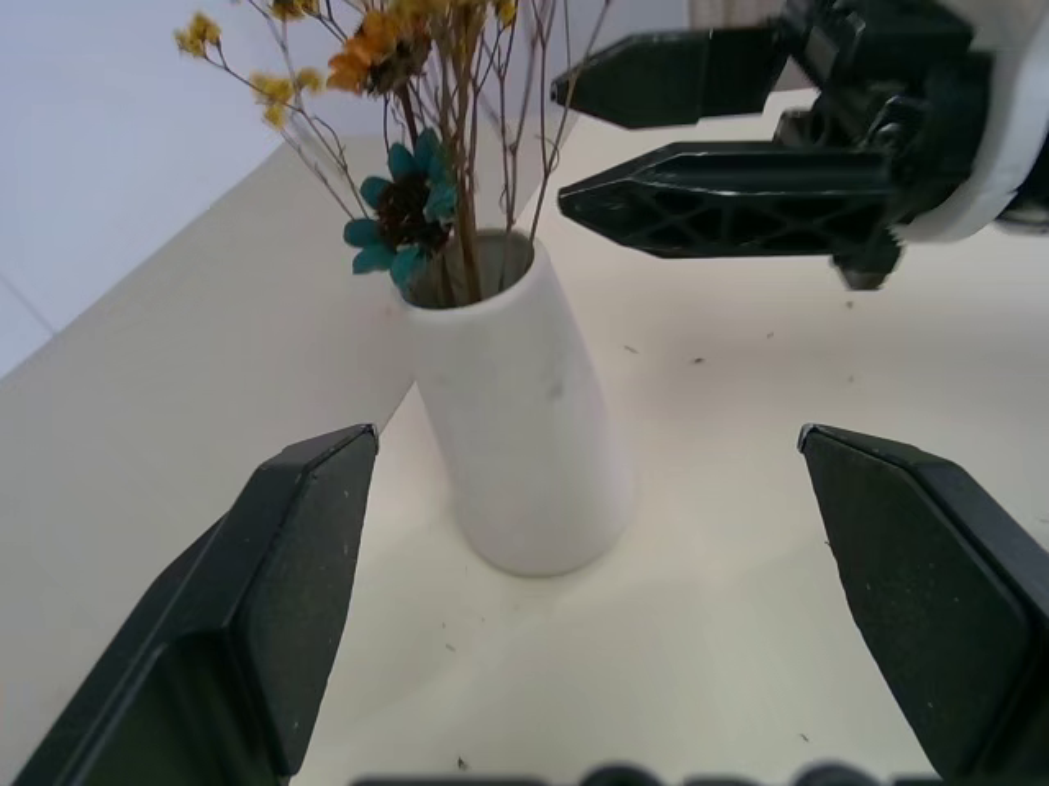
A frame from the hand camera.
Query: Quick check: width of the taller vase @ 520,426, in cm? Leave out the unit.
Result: 6.8
